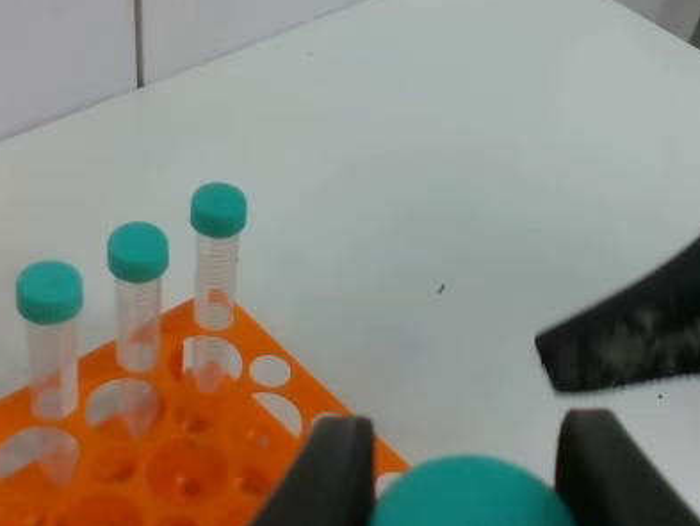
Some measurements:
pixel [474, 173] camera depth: 58.7 cm
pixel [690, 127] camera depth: 66.1 cm
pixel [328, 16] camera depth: 68.0 cm
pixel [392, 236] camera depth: 53.8 cm
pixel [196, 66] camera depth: 61.6 cm
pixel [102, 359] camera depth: 41.9 cm
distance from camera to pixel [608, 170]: 61.2 cm
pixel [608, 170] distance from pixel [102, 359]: 32.1 cm
